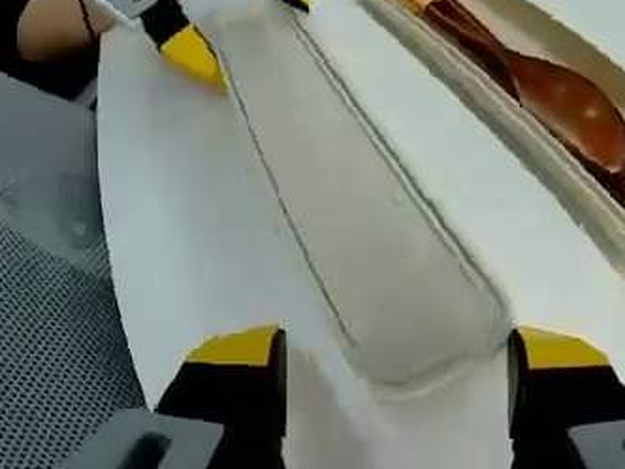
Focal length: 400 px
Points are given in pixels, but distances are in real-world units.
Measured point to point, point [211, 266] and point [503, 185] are 13.0 centimeters apart.
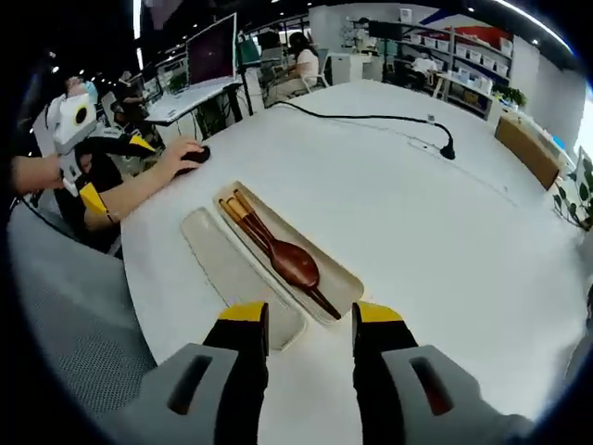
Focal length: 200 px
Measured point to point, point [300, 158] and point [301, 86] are 201.4 centimeters apart.
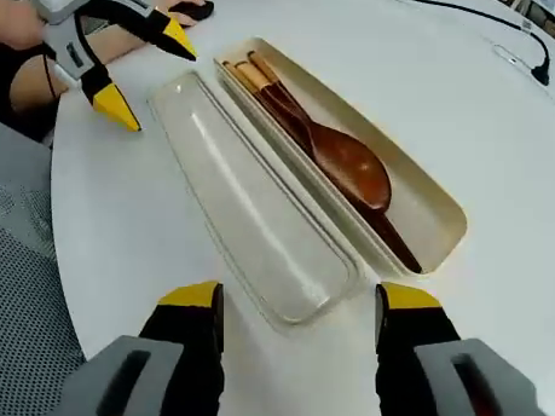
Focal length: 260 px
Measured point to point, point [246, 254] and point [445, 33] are 38.6 centimeters apart.
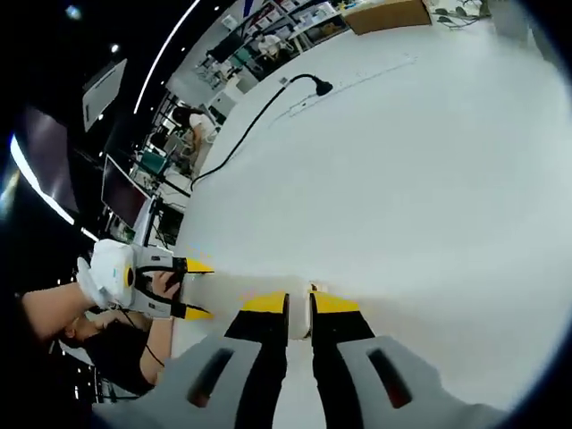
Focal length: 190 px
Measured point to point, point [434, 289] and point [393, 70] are 35.4 centimeters apart.
